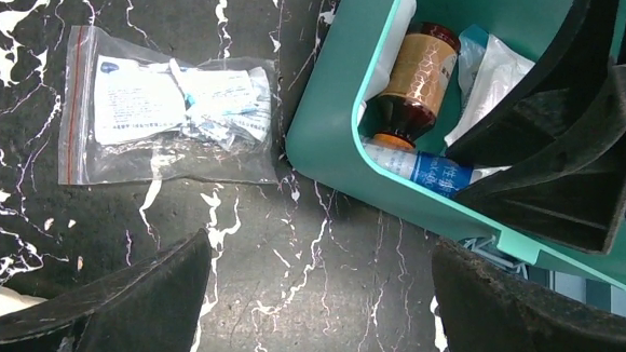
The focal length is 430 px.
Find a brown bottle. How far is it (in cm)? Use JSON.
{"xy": [409, 104], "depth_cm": 27.8}
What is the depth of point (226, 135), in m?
0.26
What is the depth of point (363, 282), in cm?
31.5
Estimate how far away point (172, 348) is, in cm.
11.3
